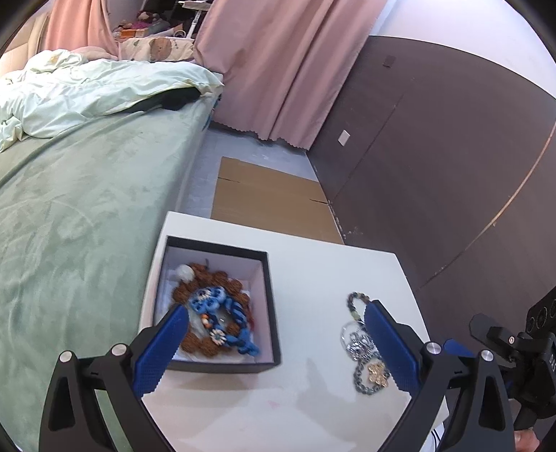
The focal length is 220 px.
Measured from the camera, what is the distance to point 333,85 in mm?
1371

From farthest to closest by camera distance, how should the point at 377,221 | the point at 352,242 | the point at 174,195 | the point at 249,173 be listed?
the point at 249,173
the point at 352,242
the point at 377,221
the point at 174,195

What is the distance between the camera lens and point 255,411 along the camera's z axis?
15.9cm

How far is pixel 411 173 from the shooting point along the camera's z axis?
80.8cm

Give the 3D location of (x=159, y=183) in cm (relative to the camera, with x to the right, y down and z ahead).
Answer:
(-20.3, -7.5, 33.8)

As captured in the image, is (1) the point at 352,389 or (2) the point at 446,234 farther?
(2) the point at 446,234

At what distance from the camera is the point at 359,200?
111.8cm

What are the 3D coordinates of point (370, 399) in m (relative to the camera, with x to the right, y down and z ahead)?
(0.120, 0.221, 0.200)

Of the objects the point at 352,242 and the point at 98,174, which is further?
the point at 352,242

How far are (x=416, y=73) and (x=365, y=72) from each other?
0.49 metres

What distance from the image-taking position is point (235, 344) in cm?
17.6

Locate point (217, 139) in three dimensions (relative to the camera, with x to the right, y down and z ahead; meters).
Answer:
(-0.433, -0.627, 1.467)

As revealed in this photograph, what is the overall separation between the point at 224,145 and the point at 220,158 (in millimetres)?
192

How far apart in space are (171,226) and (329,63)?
1.57 meters

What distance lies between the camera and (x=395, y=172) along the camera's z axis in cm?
89.6

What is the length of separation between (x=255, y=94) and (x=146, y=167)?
130.6 centimetres

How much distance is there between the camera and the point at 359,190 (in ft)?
3.70

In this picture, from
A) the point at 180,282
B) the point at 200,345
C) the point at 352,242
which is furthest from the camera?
the point at 352,242

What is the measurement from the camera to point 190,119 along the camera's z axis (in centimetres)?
55.6

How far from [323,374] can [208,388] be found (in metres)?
0.13

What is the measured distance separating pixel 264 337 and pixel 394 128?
1.11m

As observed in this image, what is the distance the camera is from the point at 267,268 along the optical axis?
0.22 meters
